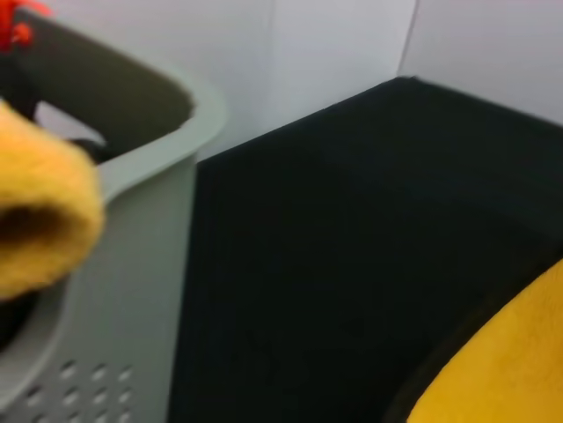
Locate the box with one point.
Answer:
[132, 229]

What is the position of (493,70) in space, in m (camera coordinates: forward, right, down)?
(0.661, 0.265, -0.175)

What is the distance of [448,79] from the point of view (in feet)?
2.268

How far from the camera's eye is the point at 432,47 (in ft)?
2.250

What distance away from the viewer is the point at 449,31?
669mm

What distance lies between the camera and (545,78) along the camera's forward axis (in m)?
0.635

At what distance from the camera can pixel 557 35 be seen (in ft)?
2.009

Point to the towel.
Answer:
[501,370]

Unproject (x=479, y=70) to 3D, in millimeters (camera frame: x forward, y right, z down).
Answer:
(668, 252, -178)

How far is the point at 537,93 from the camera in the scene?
644 mm

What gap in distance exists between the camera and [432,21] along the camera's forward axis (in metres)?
0.674

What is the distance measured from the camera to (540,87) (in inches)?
25.23
